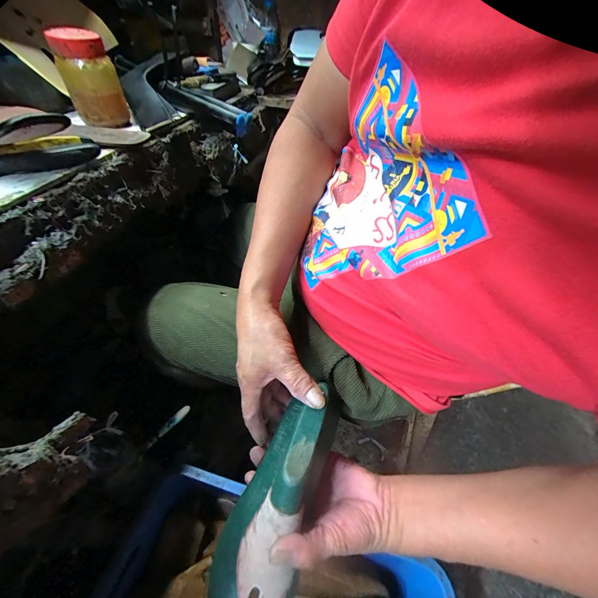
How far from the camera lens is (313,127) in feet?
1.062

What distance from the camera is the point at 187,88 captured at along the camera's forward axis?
559mm

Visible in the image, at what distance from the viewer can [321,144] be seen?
1.093ft

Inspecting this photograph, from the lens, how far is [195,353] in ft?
1.353

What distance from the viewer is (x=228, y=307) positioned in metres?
0.419

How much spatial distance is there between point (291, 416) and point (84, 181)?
385 mm

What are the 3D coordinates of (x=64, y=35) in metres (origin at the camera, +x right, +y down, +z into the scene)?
(-0.328, -0.369, 0.390)

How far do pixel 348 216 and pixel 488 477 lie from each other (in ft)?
0.974

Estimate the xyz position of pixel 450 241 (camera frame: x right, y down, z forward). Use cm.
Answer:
(9.9, -3.8, 18.3)

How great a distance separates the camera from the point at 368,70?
22.3 cm

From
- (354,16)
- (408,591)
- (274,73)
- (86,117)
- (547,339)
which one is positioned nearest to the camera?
(547,339)

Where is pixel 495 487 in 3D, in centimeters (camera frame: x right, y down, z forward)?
(18.9, 18.1, 27.1)

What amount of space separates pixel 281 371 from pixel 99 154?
37.1 cm

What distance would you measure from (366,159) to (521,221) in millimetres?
185

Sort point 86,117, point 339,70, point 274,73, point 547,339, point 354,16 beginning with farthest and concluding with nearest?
point 274,73, point 86,117, point 339,70, point 354,16, point 547,339

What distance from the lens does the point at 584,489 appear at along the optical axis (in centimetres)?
23.9

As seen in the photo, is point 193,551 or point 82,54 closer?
point 82,54

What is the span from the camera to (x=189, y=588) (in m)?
0.463

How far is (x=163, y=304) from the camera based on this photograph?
1.390ft

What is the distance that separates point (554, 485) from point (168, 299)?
492 mm

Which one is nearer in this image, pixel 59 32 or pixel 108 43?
pixel 59 32

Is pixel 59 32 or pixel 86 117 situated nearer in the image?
pixel 59 32

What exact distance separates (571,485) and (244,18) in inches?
50.27
